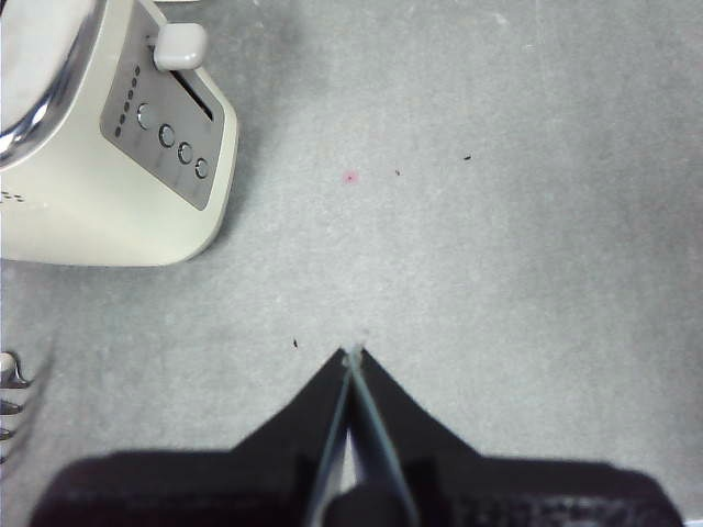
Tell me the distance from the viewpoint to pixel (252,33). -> 44cm.
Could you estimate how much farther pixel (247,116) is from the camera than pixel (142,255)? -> 7cm.
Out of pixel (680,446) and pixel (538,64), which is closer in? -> Pixel (680,446).
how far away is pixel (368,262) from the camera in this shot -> 36cm.
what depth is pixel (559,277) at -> 33cm.
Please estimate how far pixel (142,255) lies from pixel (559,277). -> 28cm.
